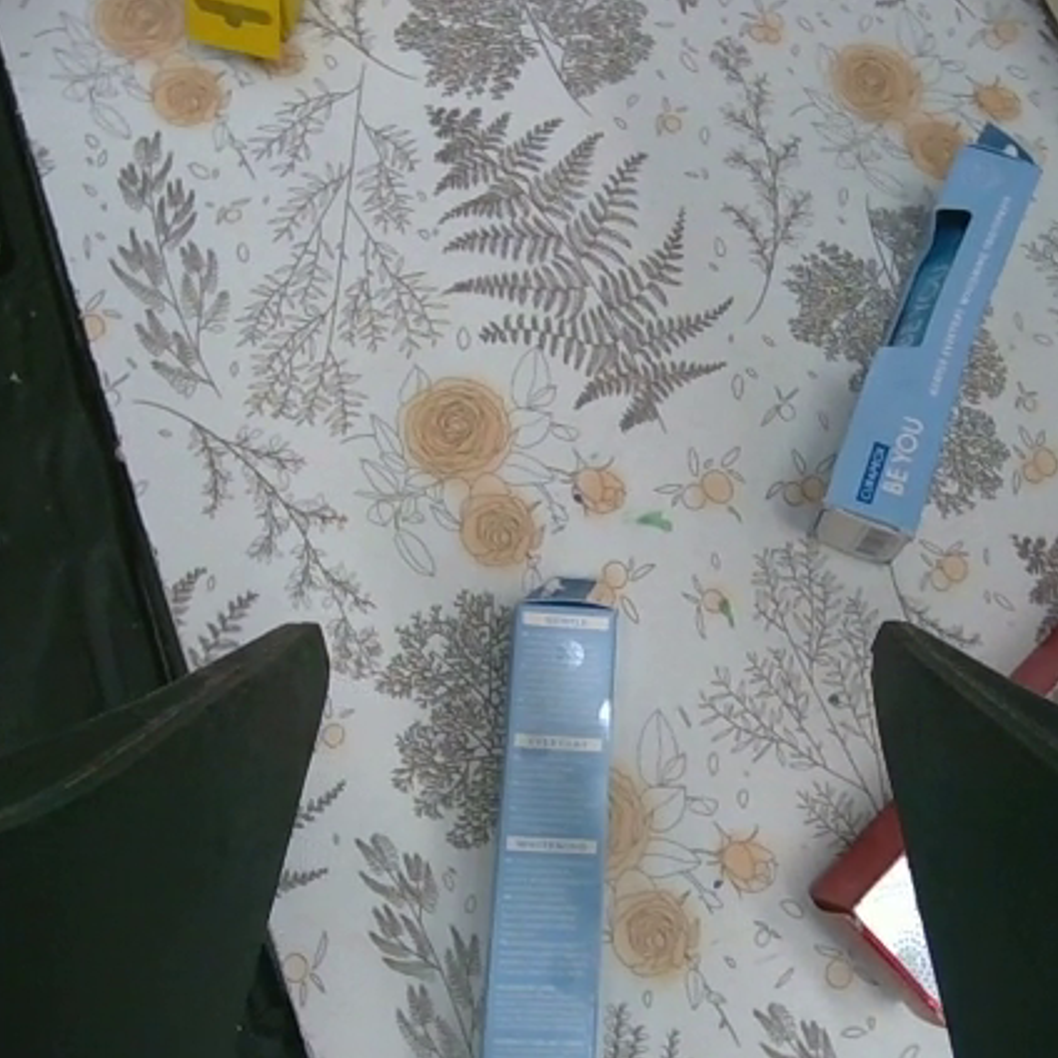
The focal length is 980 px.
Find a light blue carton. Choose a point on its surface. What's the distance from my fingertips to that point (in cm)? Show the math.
Where the fingertips would meet: at (595, 646), depth: about 14.9 cm
Light blue carton: at (547, 872), depth: about 29.0 cm
Forward = object depth - fingertip depth = 29.0 - 14.9 = 14.1 cm
Right of the fingertips: about -1.6 cm
Down from the fingertips: about 8.5 cm
Distance = sqrt(forward^2 + right^2 + down^2) = sqrt(14.1^2 + (-1.6)^2 + 8.5^2) = 16.5 cm
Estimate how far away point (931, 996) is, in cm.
29.1
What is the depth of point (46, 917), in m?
0.077
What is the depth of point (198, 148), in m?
0.378
